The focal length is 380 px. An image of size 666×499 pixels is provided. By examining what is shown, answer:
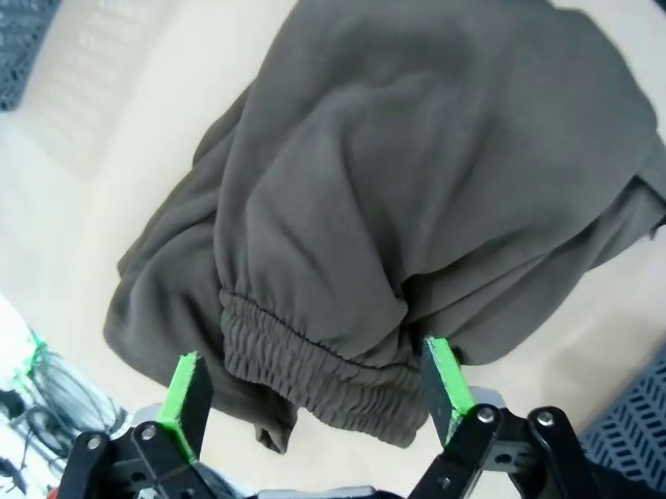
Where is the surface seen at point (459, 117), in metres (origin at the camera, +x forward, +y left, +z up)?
(0.147, -0.054, 0.059)

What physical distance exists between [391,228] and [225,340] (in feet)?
0.37

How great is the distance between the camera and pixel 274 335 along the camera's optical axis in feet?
0.62

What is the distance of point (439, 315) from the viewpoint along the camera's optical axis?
0.620ft

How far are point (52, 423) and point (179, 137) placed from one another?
2.057ft

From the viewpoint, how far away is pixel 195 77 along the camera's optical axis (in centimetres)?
23.1

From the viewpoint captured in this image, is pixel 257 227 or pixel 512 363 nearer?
pixel 257 227

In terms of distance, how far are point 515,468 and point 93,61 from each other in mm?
363

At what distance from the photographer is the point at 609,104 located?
131mm

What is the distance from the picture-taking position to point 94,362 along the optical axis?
337mm

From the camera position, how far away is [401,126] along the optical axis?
0.511 feet

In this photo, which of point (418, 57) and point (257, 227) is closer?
point (418, 57)

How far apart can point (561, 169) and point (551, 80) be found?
41mm

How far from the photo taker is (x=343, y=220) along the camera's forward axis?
16.6cm

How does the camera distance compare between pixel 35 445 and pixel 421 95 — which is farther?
pixel 35 445

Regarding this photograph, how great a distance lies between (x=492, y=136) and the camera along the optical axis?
0.15 m

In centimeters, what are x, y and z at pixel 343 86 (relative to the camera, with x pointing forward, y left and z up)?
(16.8, -0.5, 8.2)

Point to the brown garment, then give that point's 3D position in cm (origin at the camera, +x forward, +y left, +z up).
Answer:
(416, 156), at (15.6, -3.6, 4.4)
